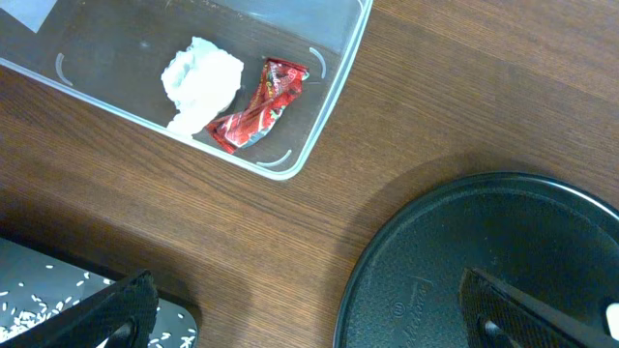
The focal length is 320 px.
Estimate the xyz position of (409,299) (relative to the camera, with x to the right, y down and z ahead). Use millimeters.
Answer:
(98, 122, 307)

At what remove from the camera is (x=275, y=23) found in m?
0.354

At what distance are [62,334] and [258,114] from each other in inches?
9.93

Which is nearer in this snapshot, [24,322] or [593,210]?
[24,322]

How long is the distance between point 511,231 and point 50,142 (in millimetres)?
485

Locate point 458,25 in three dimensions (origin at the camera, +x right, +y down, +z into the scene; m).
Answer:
(0.176, -0.177, 0.369)

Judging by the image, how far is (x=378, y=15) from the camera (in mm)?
365

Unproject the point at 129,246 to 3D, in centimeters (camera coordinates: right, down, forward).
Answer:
(-17.8, 7.1, 30.7)

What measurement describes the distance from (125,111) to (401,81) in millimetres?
301

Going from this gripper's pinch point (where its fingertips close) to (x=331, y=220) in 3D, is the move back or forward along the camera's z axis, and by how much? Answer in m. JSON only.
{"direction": "forward", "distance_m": 0.226}

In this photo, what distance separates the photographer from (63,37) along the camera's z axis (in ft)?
1.110

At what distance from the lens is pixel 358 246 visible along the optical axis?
319 millimetres

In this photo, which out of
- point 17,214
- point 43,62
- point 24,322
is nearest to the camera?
point 24,322

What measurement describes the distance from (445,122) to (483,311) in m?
0.299

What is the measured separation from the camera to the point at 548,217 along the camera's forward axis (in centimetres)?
32.8

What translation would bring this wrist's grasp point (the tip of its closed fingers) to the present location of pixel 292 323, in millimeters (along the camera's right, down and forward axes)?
(-16, 110, 208)

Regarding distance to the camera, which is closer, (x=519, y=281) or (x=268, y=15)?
(x=519, y=281)

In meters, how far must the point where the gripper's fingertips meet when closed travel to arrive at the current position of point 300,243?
0.224

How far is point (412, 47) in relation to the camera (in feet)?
1.182

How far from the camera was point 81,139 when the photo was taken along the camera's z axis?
0.322 m

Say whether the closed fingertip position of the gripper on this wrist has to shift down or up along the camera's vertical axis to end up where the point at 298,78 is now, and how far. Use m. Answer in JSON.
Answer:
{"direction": "up", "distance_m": 0.129}

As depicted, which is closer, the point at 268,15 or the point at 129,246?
the point at 129,246

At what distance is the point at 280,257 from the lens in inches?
12.32

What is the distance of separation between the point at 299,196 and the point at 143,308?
239mm

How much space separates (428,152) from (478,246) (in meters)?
0.109

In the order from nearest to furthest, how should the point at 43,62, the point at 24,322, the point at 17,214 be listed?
the point at 24,322 → the point at 17,214 → the point at 43,62

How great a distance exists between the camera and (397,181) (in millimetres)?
333
